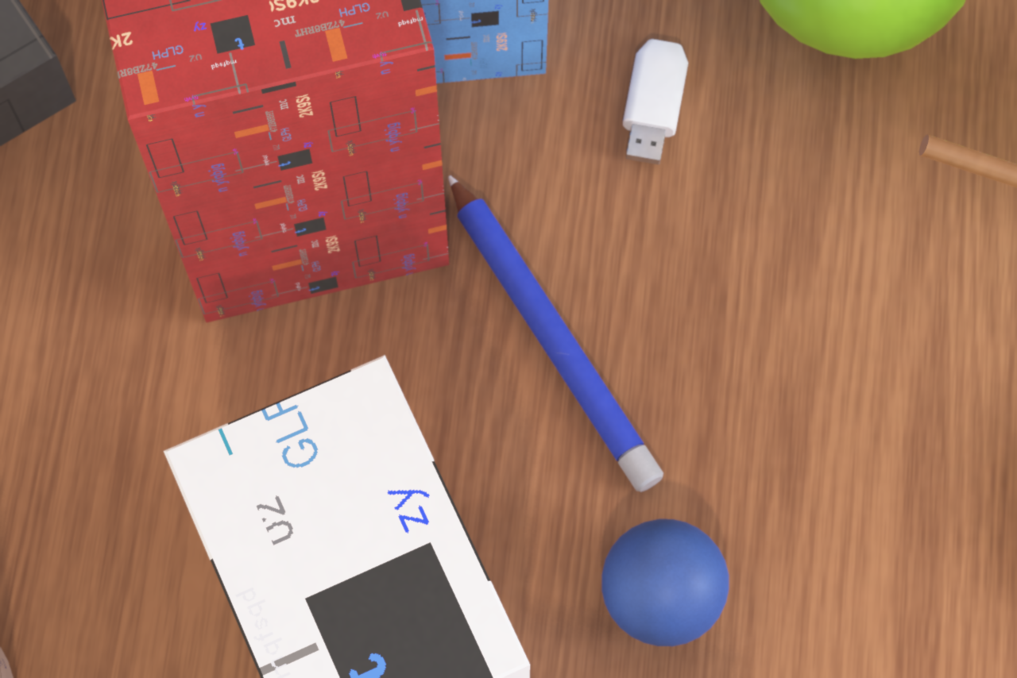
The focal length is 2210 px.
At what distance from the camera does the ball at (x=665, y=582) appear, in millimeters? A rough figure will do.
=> About 688mm
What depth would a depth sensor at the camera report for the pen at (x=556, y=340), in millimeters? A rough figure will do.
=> About 746mm
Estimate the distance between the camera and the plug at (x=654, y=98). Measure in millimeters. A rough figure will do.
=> About 776mm
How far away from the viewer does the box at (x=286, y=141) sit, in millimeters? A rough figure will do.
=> About 640mm
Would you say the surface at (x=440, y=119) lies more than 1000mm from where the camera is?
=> No
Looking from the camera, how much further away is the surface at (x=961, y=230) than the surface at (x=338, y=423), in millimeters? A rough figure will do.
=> About 181mm
